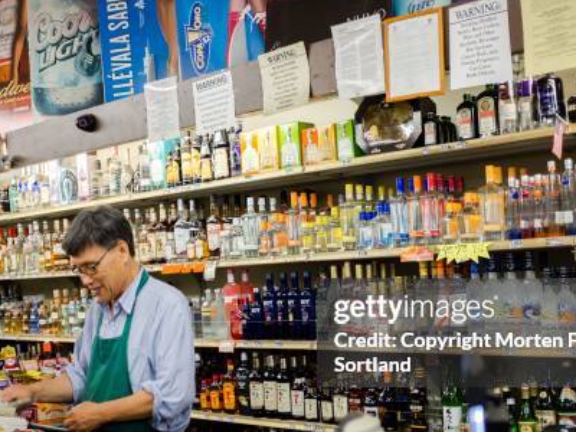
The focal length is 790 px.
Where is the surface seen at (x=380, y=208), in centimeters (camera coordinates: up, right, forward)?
(4, 45, 389)

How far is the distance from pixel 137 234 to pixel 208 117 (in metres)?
1.19

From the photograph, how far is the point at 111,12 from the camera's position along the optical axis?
17.2 ft

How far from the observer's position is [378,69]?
12.5 ft

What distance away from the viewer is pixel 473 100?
364cm

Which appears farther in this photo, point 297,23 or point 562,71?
point 297,23

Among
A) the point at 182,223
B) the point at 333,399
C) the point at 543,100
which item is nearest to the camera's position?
the point at 543,100

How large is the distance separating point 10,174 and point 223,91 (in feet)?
10.1

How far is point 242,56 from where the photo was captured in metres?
4.84

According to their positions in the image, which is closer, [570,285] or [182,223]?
[570,285]

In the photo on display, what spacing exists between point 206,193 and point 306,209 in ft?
2.84

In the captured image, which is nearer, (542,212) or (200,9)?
(542,212)

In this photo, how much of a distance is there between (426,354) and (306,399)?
703mm

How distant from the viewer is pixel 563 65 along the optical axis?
10.5 feet

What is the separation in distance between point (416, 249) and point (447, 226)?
6.9 inches

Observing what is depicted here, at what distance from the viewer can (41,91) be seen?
584 cm

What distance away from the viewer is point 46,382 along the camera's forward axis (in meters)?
3.23

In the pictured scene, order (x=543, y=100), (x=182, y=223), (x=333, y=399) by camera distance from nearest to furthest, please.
1. (x=543, y=100)
2. (x=333, y=399)
3. (x=182, y=223)

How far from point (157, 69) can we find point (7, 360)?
2.13 metres

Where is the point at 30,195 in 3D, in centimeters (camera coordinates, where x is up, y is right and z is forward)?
(16, -195, 592)

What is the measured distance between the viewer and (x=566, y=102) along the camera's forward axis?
3.32 metres

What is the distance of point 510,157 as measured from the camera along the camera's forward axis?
3920mm

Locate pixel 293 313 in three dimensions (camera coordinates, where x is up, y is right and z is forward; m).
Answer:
(-0.52, 0.03, 4.23)
